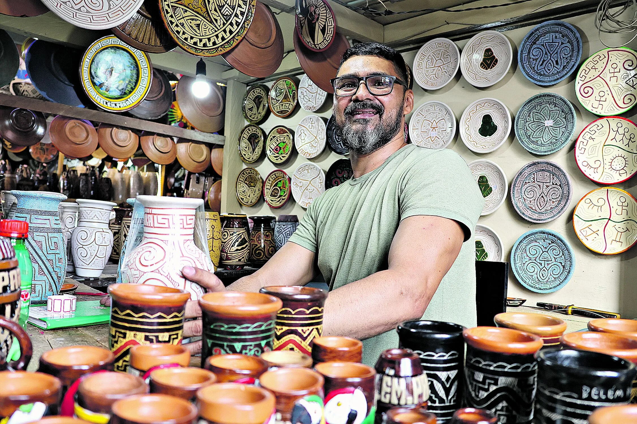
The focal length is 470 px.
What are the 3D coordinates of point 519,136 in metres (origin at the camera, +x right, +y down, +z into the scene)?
(1.42, -0.54, 3.33)

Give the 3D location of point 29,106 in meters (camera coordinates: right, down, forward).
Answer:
(-2.22, -0.81, 3.61)

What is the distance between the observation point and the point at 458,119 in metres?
3.69

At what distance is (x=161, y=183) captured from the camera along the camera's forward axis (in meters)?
4.87

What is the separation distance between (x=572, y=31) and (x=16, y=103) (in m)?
4.03

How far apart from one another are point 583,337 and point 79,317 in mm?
1335

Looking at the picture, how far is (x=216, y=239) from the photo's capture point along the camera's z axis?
2.98 metres

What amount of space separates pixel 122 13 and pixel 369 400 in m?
2.17

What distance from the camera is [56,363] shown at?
575 millimetres

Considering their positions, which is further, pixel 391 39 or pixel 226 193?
pixel 226 193

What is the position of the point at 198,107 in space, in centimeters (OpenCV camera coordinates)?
(-123, -108, 484)

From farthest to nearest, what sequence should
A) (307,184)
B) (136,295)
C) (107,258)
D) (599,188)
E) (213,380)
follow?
(307,184)
(599,188)
(107,258)
(136,295)
(213,380)

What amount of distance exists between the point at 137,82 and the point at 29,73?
73 cm

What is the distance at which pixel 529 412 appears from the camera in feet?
2.15

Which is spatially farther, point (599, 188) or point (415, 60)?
point (415, 60)

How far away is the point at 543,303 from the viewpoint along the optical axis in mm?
3068

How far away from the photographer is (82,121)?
3.93m

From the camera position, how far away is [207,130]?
496 centimetres

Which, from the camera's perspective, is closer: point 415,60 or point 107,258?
point 107,258

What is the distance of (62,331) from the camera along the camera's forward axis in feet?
4.43

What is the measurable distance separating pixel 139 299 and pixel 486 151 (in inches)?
127

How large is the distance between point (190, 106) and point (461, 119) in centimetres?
264

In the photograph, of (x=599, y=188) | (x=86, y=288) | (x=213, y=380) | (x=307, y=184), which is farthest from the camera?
(x=307, y=184)
